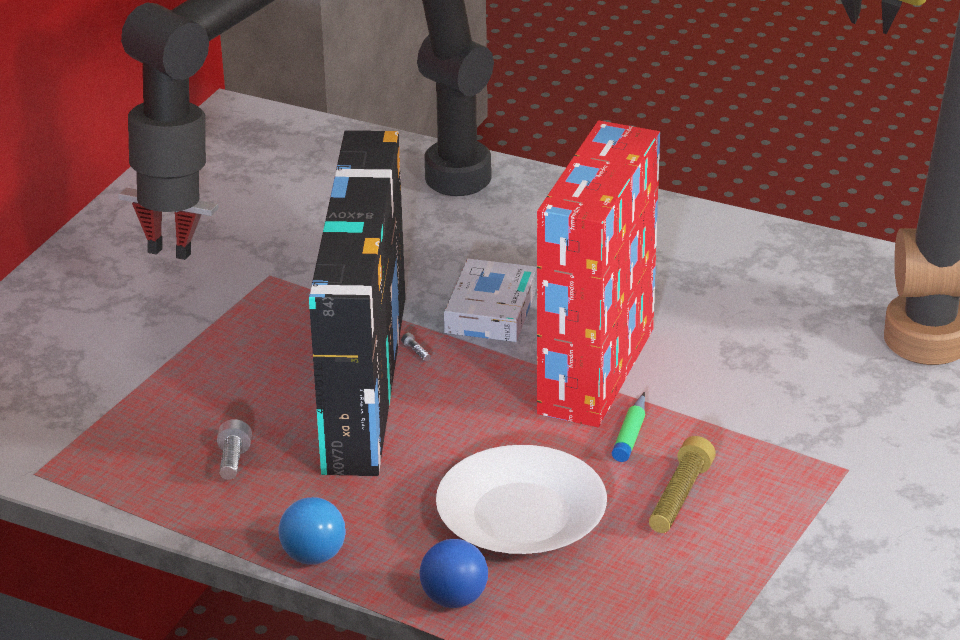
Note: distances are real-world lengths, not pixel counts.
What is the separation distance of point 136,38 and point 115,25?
0.349m

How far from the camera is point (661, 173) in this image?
3717 mm

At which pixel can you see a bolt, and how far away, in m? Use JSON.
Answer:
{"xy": [415, 346], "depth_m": 2.195}

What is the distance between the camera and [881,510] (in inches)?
78.71

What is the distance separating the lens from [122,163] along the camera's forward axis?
2.477 meters

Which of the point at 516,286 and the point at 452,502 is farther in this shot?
the point at 516,286

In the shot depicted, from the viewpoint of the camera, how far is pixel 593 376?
6.788 ft

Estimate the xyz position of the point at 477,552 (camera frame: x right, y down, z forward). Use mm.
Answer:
(-2, 191, 1887)

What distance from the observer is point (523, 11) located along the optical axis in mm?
4189

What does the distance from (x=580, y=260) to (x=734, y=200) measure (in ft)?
5.511

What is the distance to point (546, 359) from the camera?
6.818 feet

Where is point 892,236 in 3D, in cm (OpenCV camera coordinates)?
(64.0, -12.9, 355.4)

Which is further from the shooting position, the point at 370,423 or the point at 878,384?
the point at 878,384

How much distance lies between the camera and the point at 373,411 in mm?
2005

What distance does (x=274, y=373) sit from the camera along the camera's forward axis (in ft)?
7.143

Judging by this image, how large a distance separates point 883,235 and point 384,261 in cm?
166.1

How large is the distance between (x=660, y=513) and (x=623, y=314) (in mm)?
223
